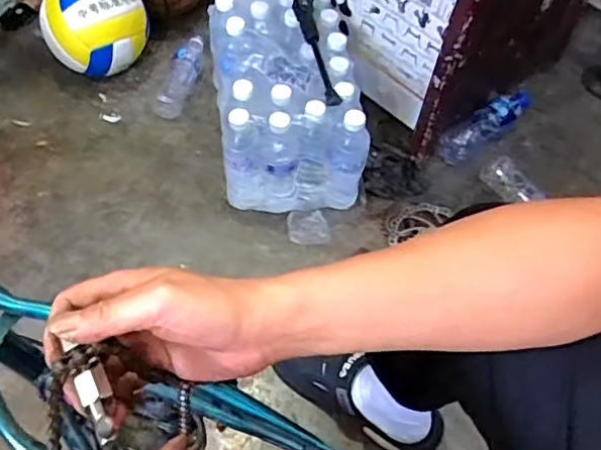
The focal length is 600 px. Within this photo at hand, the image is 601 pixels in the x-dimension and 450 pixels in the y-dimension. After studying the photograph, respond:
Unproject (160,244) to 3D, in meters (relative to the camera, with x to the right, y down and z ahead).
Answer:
(-0.251, 0.035, 1.060)

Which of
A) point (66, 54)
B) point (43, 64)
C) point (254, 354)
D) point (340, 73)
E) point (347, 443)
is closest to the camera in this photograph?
point (254, 354)

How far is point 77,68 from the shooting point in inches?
45.79

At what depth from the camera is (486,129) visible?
1192 mm

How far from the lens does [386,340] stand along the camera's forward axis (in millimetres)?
394

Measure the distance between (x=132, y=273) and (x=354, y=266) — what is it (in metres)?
0.141

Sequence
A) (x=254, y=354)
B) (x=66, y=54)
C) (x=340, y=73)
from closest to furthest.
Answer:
1. (x=254, y=354)
2. (x=340, y=73)
3. (x=66, y=54)

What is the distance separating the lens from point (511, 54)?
112.7 cm

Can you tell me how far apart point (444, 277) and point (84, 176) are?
87.7 centimetres

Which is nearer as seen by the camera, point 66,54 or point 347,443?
point 347,443

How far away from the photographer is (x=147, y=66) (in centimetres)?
127.9

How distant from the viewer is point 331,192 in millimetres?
1071

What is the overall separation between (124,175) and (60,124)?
20.6 cm

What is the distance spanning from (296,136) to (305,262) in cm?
23.4

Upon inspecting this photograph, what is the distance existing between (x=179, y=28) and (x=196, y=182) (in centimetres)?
42.1

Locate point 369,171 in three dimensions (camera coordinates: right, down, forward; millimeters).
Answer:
(126, -100, 1120)

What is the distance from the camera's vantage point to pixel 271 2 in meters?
1.084

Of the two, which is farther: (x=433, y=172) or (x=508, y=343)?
(x=433, y=172)

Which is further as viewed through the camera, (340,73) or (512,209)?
(340,73)

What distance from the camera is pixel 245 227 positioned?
1083 mm

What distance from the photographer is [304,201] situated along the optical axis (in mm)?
1086

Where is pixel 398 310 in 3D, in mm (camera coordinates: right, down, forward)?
(62, 54, 387)

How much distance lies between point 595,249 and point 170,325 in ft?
0.847
